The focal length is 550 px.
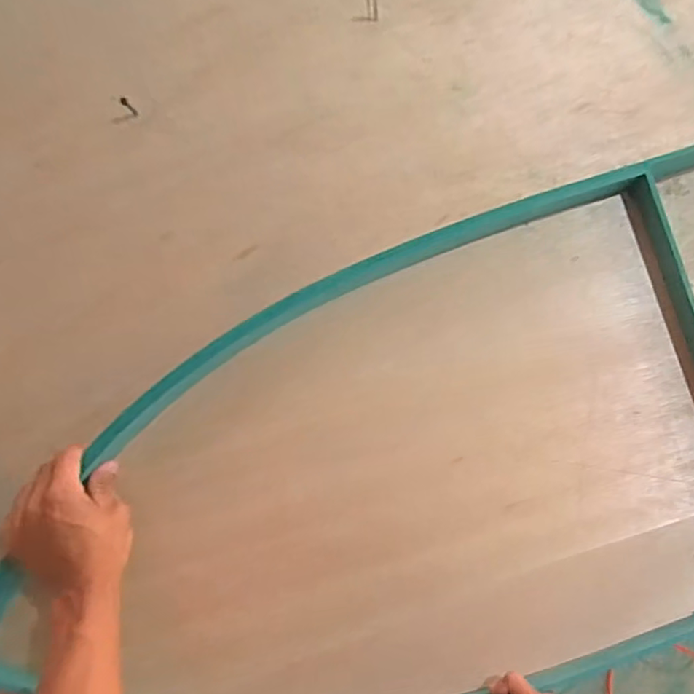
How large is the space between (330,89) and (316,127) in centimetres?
4.3

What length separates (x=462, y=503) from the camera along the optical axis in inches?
22.04

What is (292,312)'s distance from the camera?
0.592m

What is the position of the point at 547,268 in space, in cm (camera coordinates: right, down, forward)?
(22.0, -8.1, 59.1)

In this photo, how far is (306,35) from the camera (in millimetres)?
672

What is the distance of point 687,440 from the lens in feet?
1.795

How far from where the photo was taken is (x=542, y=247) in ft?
1.953

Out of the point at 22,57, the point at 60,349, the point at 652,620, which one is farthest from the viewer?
the point at 22,57

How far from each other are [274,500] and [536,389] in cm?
30.0

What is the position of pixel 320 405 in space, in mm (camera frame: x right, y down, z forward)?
(-22, 67, 587)

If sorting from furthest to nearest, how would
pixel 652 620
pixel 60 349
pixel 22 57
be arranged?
pixel 22 57, pixel 60 349, pixel 652 620

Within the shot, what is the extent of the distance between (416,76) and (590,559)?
1.839 ft

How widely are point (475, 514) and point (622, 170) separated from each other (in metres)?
0.400

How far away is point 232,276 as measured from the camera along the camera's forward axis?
628mm

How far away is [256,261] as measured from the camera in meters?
0.630

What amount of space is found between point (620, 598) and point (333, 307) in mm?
436

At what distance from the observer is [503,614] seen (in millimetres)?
521

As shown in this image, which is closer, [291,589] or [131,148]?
[291,589]

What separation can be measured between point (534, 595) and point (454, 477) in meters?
0.153

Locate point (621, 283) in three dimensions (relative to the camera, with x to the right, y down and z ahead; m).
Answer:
(0.304, -0.068, 0.583)

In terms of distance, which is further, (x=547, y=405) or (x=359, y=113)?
(x=359, y=113)

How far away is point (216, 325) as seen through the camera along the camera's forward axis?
0.623 meters
